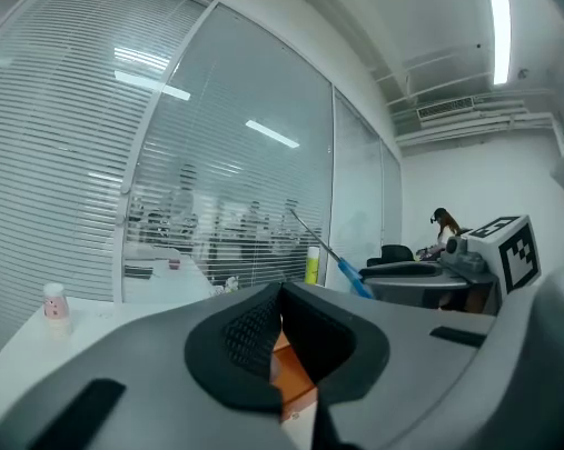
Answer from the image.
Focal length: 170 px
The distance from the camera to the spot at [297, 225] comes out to 35.5 inches.
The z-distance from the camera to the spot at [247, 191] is 27.6 inches.
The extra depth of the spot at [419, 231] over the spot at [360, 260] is 33.9 inches.
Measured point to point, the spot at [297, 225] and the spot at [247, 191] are 13.3 inches apart.
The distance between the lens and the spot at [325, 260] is 42.7 inches.
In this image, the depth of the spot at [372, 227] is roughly 61.9 inches.
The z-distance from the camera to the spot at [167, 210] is 19.8 inches.
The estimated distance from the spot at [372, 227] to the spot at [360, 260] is 14.6 inches.
